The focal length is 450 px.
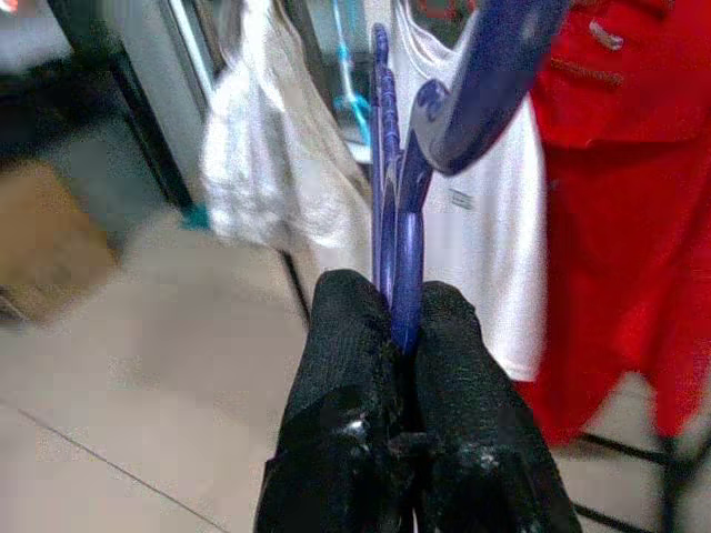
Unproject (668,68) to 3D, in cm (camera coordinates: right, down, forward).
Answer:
(21.4, -13.4, 30.7)

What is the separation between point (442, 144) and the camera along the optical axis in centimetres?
5.8

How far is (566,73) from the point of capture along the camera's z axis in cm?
39.3

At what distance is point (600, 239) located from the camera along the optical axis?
0.409 m

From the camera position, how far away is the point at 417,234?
0.073 meters

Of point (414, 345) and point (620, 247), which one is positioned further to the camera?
point (620, 247)

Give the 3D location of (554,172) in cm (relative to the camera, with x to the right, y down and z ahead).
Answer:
(18.6, -8.5, 41.9)

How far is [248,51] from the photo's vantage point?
477 mm

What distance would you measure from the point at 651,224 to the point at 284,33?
40.3cm

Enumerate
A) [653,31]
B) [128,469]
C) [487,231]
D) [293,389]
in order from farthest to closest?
1. [128,469]
2. [487,231]
3. [653,31]
4. [293,389]

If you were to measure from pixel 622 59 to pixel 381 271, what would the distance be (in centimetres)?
35.9

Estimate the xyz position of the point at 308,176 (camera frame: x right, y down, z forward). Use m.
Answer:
(-0.050, -0.097, 0.495)

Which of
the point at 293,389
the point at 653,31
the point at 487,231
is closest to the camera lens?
the point at 293,389

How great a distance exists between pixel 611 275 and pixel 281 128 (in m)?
0.350

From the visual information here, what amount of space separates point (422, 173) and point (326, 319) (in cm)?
2.8

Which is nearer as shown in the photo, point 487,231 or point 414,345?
point 414,345

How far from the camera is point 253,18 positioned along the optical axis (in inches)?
18.70

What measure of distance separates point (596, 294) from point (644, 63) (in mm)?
208

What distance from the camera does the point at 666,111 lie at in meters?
0.319

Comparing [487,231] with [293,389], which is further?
[487,231]

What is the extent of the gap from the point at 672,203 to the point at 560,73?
14.8cm

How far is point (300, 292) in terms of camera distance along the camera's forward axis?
32.08 inches

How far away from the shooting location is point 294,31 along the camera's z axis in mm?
521
